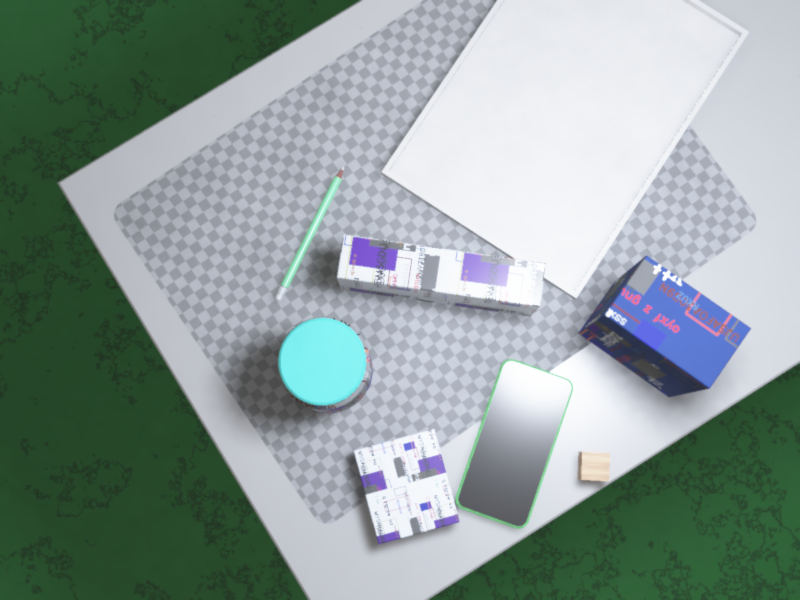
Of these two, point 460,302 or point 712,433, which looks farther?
point 712,433

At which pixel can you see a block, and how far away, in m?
(593,466), 1.126 m

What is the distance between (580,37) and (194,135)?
0.374 metres

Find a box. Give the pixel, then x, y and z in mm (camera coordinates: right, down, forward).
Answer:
[664,330], at (209, 24, 1007)

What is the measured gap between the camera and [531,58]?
1.194m

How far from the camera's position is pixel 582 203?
46.34 inches

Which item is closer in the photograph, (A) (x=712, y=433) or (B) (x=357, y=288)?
(B) (x=357, y=288)

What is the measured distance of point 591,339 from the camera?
1.148m

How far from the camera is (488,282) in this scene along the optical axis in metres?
1.089

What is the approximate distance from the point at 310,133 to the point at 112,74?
92.4cm

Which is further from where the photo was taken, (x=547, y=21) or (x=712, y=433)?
(x=712, y=433)

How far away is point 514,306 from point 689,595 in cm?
97.1

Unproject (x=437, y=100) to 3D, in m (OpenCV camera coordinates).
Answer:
(0.035, -0.186, 1.189)

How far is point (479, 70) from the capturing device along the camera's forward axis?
1.193 metres

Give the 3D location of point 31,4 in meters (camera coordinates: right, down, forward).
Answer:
(-0.586, -0.470, 2.025)

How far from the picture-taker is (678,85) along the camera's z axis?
1190 mm

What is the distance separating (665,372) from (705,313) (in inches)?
2.96

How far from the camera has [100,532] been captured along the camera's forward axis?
192.5 centimetres

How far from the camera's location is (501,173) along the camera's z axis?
1181mm
